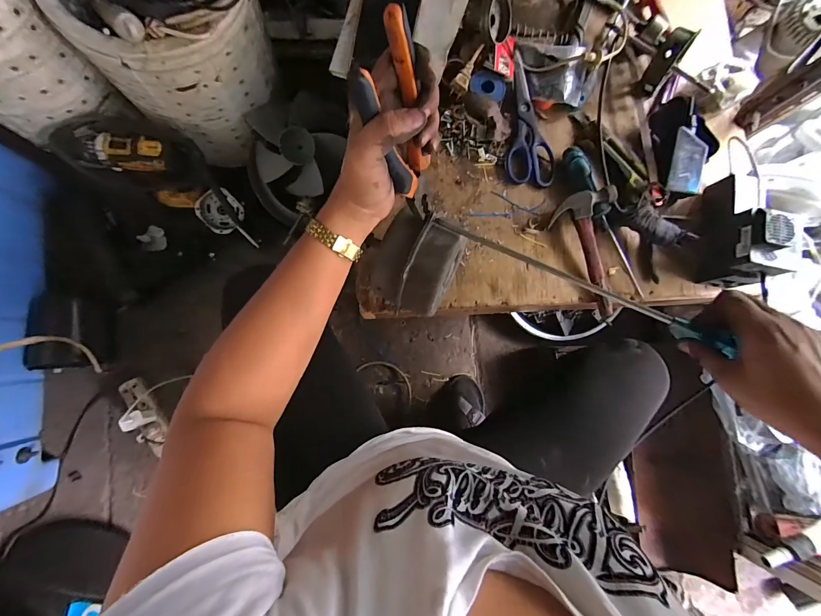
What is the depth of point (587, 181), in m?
0.501
